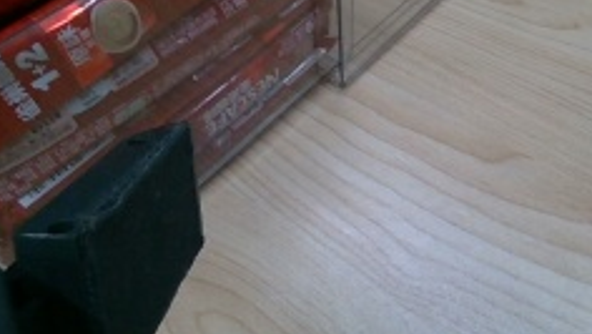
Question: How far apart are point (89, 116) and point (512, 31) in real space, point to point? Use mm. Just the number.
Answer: 206

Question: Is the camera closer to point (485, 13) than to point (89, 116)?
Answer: no

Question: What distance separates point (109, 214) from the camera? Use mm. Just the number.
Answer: 71

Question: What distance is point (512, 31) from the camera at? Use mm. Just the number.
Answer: 266

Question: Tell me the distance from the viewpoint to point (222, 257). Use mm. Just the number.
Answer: 204

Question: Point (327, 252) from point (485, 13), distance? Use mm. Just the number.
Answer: 161

